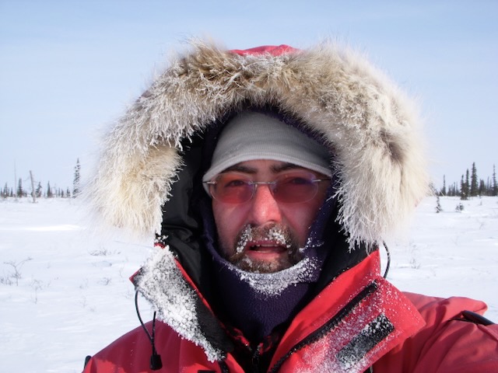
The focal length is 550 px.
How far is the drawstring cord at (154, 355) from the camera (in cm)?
63.0
